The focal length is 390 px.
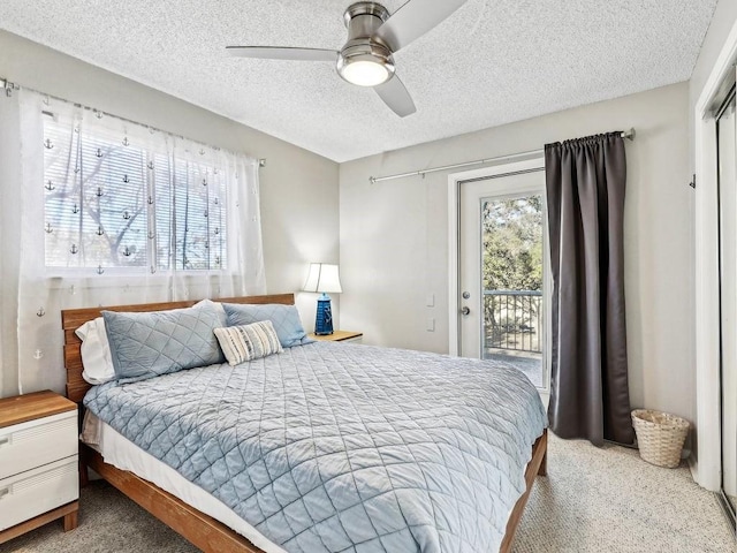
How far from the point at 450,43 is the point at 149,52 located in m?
1.71

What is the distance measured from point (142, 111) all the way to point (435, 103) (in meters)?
2.03

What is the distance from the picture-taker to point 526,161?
3.15 meters

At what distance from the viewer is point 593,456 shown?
2.57m

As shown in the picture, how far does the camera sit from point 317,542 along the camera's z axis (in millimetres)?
1040

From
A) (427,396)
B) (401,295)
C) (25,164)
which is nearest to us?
(427,396)

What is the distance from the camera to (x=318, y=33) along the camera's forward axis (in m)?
2.04

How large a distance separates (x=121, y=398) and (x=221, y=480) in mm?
870

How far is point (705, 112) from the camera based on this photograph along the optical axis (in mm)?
2119

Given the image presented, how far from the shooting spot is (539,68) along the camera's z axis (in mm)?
2404

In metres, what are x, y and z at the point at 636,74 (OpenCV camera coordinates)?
(1.69, -1.28, 2.47)

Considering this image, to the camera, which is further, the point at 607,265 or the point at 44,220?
the point at 607,265

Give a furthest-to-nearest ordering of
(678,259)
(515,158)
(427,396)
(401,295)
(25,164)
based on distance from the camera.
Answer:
(401,295)
(515,158)
(678,259)
(25,164)
(427,396)

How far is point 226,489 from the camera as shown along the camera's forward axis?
4.25 ft

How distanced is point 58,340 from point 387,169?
2.99 metres

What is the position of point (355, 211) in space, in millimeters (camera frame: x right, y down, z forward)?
(-142, -698, 4188)

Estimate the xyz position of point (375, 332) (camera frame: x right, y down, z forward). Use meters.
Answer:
(0.08, 0.58, 4.05)

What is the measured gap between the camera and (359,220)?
4.15 meters

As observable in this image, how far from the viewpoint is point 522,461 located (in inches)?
60.7

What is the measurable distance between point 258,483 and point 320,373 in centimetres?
91

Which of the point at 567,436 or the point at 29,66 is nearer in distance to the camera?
the point at 29,66

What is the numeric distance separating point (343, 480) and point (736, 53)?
2.24 m

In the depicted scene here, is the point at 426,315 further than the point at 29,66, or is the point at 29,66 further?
the point at 426,315
